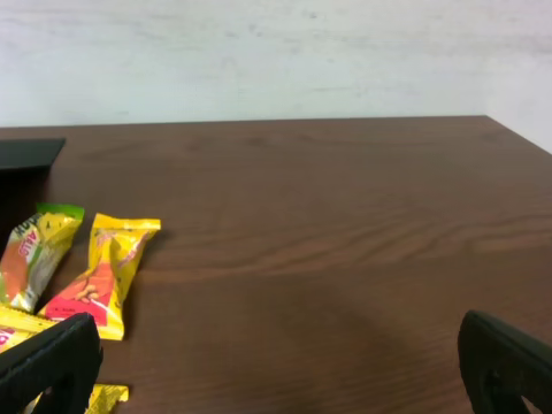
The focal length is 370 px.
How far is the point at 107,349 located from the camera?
26.5 centimetres

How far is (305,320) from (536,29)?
25.19 inches

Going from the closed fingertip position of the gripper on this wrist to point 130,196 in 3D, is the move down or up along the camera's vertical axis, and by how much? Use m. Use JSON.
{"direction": "up", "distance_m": 0.047}

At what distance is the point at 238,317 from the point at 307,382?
0.07 metres

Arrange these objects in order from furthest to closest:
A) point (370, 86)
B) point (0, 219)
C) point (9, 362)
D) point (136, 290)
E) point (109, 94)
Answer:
point (370, 86), point (109, 94), point (0, 219), point (136, 290), point (9, 362)

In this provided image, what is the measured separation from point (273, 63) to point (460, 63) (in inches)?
12.61

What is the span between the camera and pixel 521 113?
0.70m

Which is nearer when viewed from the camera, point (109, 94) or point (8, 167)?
point (8, 167)

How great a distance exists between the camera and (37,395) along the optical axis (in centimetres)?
7.4

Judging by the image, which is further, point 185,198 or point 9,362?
point 185,198

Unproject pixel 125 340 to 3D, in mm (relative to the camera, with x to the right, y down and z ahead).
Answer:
(-110, 98, 271)

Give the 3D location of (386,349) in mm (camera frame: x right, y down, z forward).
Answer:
(83, 107, 280)

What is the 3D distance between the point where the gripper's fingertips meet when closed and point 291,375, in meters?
0.18

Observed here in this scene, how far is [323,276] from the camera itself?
0.34m

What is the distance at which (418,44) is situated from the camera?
594 mm

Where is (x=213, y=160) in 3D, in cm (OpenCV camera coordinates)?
(-8.4, -6.2, 50.0)

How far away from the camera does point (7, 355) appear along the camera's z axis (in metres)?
0.07

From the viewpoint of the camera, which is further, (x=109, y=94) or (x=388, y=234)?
(x=109, y=94)

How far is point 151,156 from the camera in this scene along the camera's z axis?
1.636 ft

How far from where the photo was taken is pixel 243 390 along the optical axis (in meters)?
0.25

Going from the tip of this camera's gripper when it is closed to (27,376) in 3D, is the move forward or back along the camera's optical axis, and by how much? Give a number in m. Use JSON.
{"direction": "back", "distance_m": 0.024}

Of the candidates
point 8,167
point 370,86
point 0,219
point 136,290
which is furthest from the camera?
point 370,86

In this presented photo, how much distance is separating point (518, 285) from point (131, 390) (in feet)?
1.10

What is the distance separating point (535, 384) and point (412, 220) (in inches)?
14.37

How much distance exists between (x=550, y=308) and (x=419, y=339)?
132 millimetres

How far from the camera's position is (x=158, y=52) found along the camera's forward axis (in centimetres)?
53.1

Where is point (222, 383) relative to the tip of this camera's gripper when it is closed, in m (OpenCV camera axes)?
(-0.035, 0.084, 0.155)
